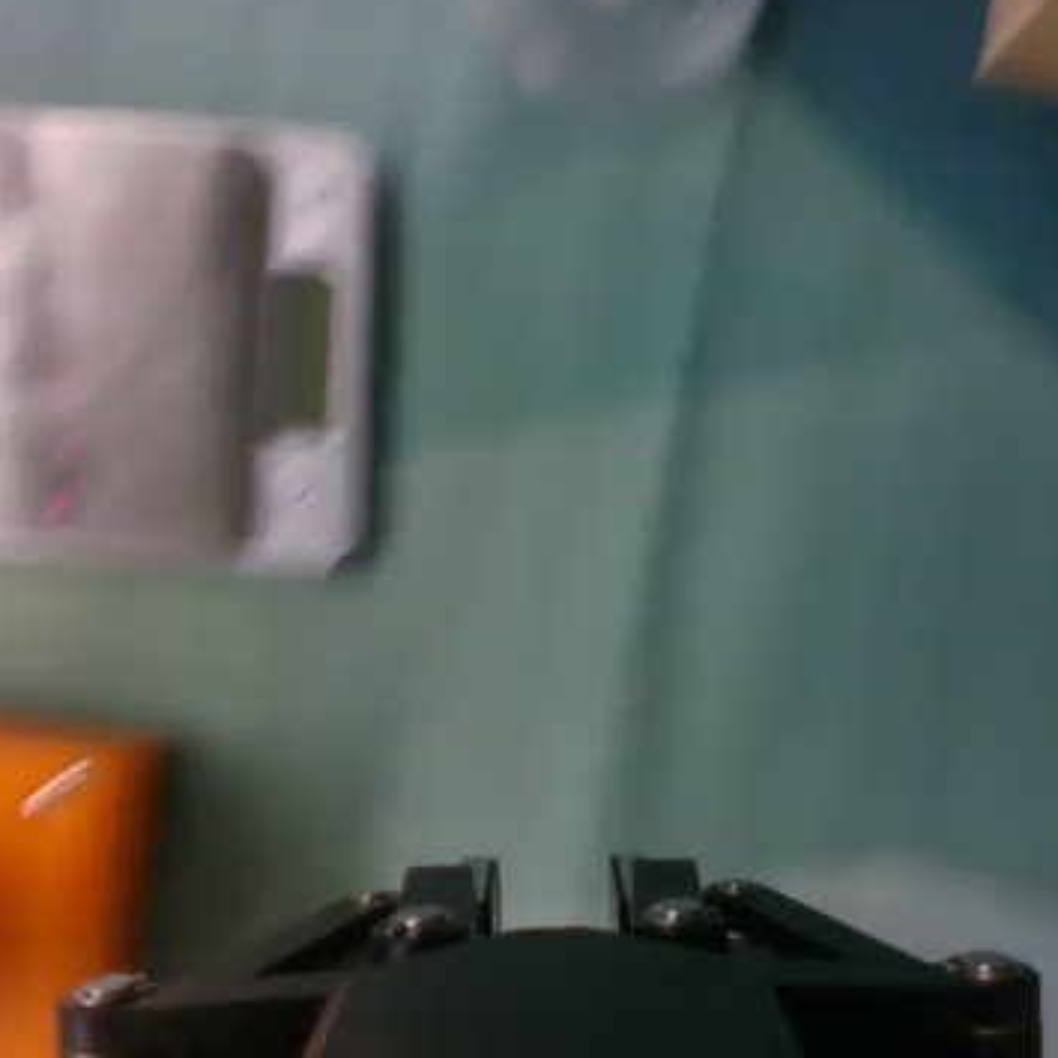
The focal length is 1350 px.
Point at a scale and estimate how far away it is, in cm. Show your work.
Pixel: (82, 321)
Edges: (69, 561), (95, 113)
Span in the image = √((95 − 69)² + (561 − 113)²) = 449 px
Real span ≈ 10.3 cm
Distance = focal length × real span / span in the image = 1350 × 10.3 / 449 = 31.0 cm
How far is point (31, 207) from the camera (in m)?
0.311
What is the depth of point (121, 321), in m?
0.310
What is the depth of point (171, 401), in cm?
31.0
